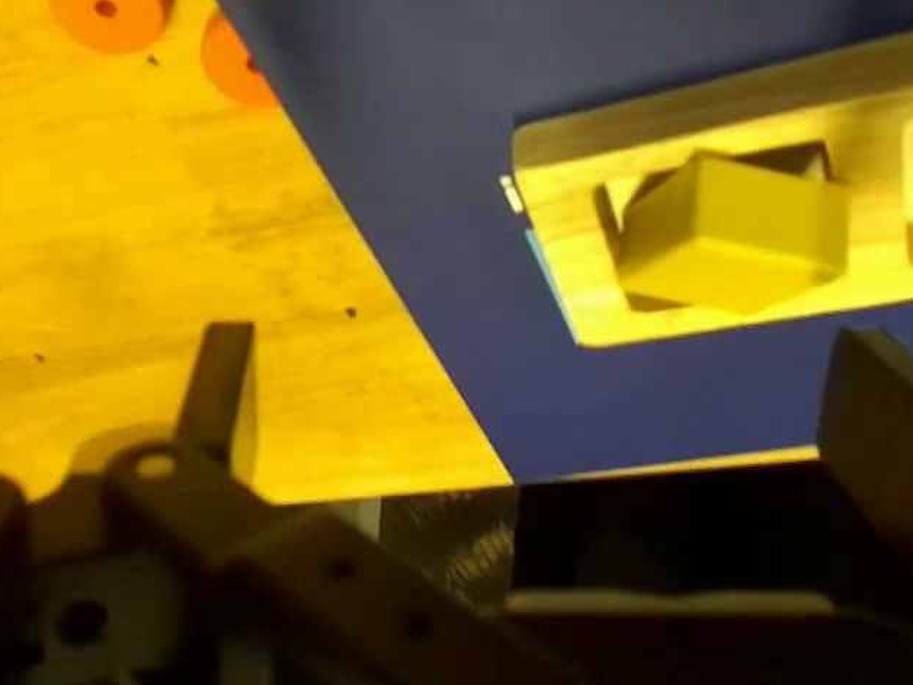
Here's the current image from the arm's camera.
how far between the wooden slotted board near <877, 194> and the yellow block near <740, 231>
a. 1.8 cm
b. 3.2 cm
b. 3.2 cm
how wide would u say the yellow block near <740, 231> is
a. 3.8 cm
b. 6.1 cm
a. 3.8 cm
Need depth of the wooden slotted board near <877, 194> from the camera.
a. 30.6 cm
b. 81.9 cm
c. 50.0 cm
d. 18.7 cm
d. 18.7 cm
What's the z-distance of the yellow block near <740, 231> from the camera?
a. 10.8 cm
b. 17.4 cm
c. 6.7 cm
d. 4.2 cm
b. 17.4 cm
